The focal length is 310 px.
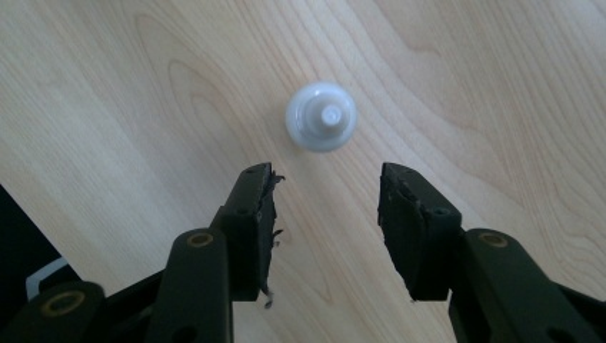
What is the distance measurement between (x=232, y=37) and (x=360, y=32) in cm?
7.2

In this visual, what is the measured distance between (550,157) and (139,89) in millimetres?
247

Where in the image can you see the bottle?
[322,116]

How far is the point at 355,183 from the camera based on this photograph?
0.616 feet

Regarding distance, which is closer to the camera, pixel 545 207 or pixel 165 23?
pixel 165 23

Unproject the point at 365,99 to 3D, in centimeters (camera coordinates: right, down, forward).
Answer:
(3.7, -4.2, 17.9)

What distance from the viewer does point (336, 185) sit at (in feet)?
0.615

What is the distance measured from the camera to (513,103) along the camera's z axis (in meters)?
0.181

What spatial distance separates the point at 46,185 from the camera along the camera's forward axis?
18.4 cm

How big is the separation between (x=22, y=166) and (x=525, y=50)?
0.300 m

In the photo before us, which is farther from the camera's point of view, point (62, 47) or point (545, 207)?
point (545, 207)

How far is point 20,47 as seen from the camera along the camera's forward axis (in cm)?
17.1

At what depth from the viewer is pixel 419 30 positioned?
17.3 centimetres

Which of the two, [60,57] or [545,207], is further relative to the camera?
[545,207]

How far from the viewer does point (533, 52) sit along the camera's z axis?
176mm

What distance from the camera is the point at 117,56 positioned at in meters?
0.173

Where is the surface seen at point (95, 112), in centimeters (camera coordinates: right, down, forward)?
(-11.9, -3.5, 17.8)

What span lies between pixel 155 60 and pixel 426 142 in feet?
0.536
